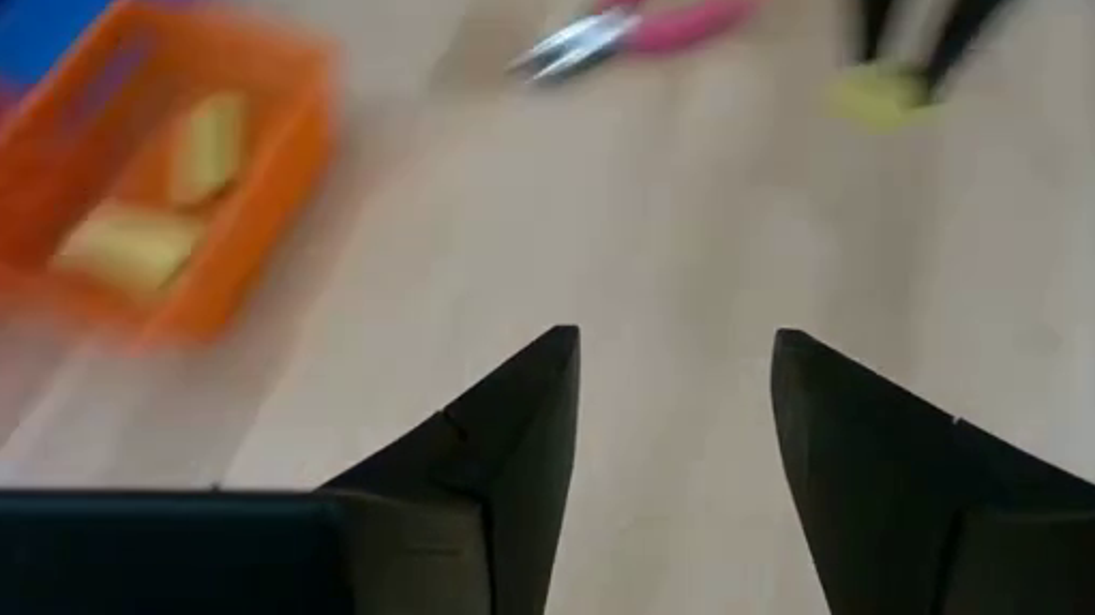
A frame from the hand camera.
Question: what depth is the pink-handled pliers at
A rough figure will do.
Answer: 393 mm

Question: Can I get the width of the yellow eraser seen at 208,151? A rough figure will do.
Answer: 35 mm

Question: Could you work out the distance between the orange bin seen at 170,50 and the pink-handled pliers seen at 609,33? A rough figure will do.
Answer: 230 mm

